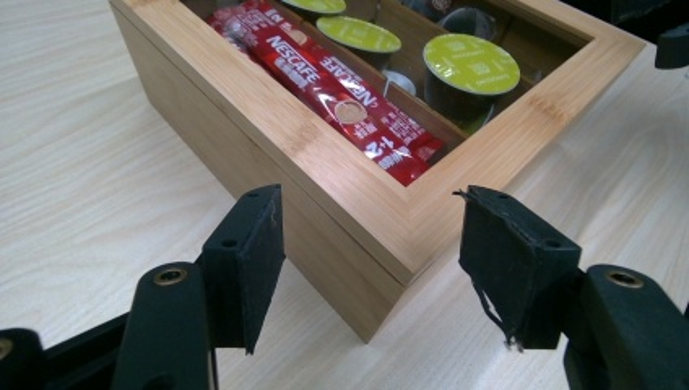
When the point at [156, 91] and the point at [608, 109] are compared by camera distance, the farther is the point at [608, 109].
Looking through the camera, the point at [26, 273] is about 18.0 centimeters away.
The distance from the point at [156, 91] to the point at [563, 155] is 30.1 centimeters.
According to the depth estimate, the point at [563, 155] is 27.7 centimeters from the camera.
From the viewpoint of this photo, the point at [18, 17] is 30.6 centimeters away.
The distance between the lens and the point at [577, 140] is 28.9 centimeters.
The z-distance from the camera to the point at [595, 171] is 27.0 centimeters.
